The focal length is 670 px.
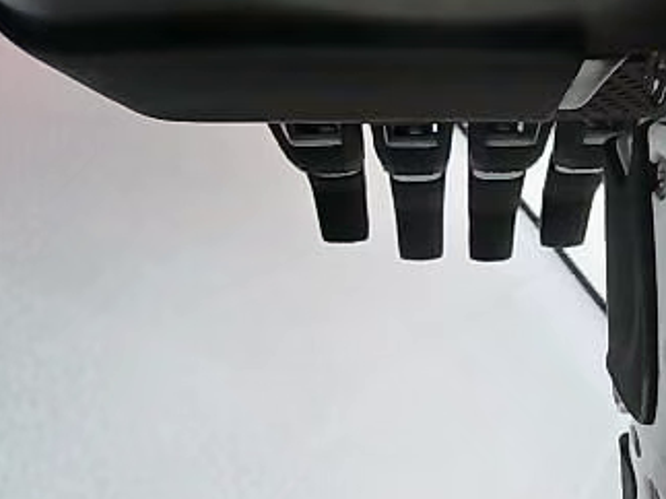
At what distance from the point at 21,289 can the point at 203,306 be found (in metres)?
0.211

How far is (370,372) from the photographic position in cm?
104.1

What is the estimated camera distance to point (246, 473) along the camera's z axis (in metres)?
0.823

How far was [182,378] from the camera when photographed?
33.95 inches

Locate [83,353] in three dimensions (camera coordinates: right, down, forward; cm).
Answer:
(-27.5, 12.0, 81.5)

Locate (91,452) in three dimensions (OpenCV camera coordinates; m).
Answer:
(-0.247, 0.214, 0.746)

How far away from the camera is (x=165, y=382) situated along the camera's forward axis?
2.775 feet

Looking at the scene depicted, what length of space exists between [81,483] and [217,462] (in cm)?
14.8

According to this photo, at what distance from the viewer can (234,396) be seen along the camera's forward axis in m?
0.883

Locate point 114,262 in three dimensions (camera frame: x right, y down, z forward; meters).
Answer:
(-0.271, 0.020, 0.920)

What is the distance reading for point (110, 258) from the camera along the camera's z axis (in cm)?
92.1

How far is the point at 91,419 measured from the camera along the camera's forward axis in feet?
2.527

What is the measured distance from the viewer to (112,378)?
81.4 cm

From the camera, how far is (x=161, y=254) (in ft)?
3.177
